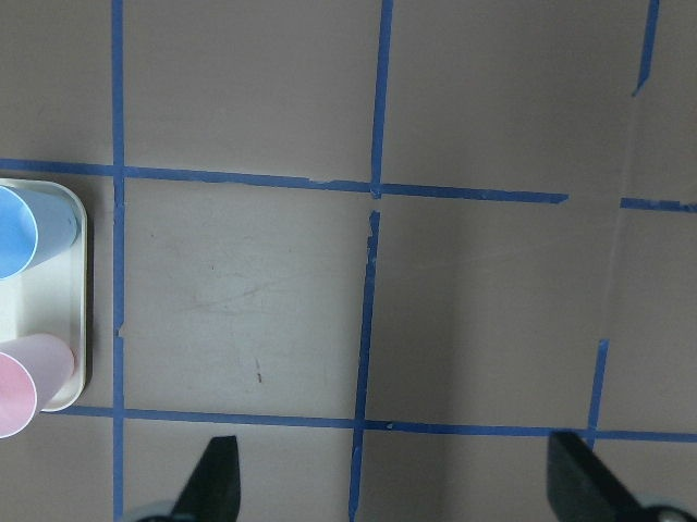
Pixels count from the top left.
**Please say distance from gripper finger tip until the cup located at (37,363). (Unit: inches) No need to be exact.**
Approx. 15 inches

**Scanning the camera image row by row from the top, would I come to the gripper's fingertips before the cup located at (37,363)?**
No

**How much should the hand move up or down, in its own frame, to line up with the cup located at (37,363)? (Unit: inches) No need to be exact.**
2 inches down

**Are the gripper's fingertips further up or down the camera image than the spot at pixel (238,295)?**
Down

